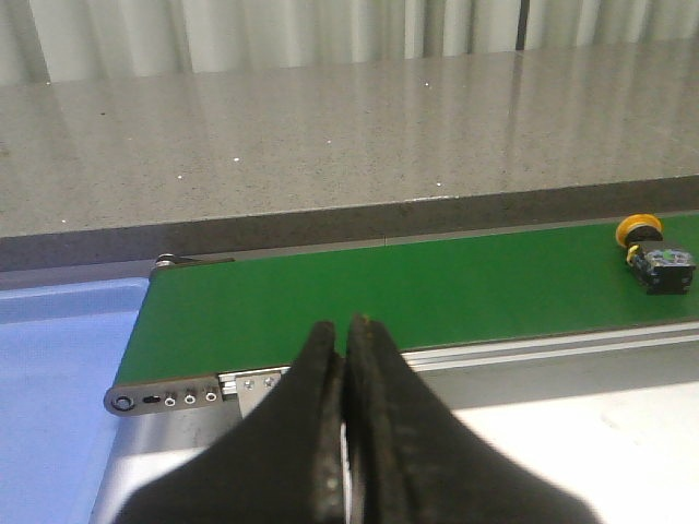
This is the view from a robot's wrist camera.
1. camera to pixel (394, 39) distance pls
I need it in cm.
Approx. 112.9 cm.
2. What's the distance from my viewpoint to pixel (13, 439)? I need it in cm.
Approx. 42.8 cm.
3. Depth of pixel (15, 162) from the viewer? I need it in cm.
Approx. 70.5 cm.
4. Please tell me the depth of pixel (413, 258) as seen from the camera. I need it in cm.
Approx. 50.6 cm.
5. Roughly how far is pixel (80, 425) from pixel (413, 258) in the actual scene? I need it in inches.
Approx. 12.4 in.
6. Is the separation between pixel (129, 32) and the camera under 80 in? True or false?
True.
